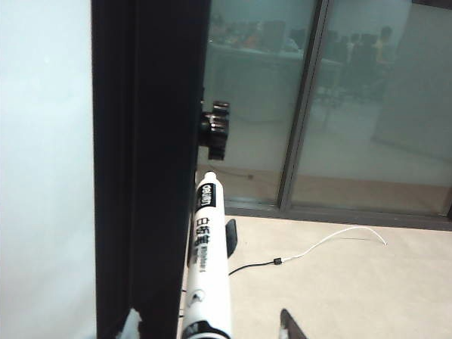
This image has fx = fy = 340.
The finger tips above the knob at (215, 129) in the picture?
no
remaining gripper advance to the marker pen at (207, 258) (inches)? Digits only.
1.1
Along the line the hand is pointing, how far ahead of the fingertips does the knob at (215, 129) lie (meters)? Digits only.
0.048
